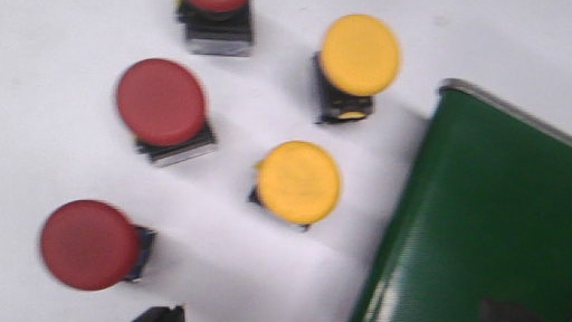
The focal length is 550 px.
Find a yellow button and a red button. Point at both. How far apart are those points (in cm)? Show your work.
Yellow button: at (359, 50), depth ≈ 25.5 cm
Red button: at (88, 238), depth ≈ 22.8 cm
Gap across the image ≈ 14.2 cm
Depth gap = 25.5 - 22.8 = 2.7 cm
Straight-line distance = √(gap across the image² + depth gap²) = √(14.2² + 2.7²) = 14.5 cm
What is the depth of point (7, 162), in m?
0.294
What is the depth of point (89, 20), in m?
0.307
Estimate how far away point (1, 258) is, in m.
0.290
